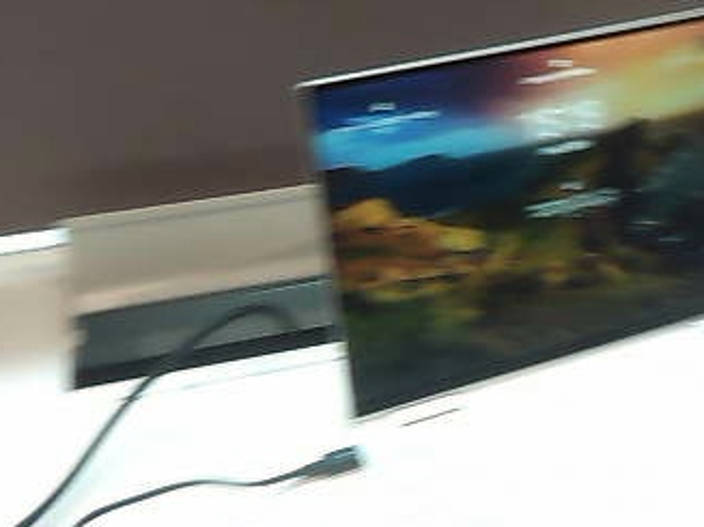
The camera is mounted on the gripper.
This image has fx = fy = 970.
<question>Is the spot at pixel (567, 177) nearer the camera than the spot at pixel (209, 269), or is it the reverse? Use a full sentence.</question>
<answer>Of the spot at pixel (567, 177) and the spot at pixel (209, 269), the camera is closer to the spot at pixel (567, 177).</answer>
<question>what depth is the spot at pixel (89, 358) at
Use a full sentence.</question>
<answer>The spot at pixel (89, 358) appears at a camera distance of 62.3 centimetres.</answer>
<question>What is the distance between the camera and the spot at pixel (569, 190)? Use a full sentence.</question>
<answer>Relative to the camera, the spot at pixel (569, 190) sits at a depth of 56.4 centimetres.</answer>
